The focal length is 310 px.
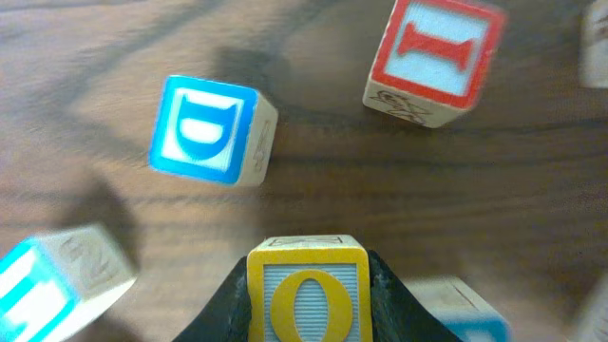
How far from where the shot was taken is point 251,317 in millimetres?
76

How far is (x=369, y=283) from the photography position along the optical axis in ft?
0.25

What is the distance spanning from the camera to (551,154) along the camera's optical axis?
4.26 inches

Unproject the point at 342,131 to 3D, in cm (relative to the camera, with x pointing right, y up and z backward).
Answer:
(1.6, 1.5, -11.9)

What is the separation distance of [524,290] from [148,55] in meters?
0.17

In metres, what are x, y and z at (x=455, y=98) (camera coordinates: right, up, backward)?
(0.043, 0.020, -0.085)

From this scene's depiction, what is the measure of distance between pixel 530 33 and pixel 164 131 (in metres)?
0.13

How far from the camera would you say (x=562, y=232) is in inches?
4.21

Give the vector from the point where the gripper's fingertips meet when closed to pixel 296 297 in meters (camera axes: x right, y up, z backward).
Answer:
(-0.001, 0.002, 0.017)

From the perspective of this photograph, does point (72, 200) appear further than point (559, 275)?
Yes

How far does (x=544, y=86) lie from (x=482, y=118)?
0.079 ft

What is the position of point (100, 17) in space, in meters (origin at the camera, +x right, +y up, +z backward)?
(-0.089, 0.067, -0.135)

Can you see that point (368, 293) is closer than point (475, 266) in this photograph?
Yes

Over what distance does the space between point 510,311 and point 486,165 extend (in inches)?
2.05

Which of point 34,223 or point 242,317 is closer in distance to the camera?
point 242,317

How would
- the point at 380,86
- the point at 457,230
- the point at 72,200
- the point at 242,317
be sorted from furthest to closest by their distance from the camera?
the point at 72,200, the point at 457,230, the point at 380,86, the point at 242,317

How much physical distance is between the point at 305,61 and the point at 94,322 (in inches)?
5.54

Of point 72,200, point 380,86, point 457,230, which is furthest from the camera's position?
point 72,200

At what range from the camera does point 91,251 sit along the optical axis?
0.12m

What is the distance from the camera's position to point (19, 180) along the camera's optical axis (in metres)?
0.14

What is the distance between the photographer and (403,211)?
0.376 ft

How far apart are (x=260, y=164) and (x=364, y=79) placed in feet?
0.17

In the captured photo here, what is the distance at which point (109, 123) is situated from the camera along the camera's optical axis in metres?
0.13

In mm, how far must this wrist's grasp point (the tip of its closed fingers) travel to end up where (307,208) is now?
32

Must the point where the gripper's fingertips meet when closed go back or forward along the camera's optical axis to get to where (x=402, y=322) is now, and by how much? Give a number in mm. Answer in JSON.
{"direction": "back", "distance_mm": 37}

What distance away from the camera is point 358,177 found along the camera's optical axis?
11.7 cm

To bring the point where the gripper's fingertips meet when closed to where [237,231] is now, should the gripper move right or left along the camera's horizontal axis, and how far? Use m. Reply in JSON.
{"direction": "left", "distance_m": 0.025}
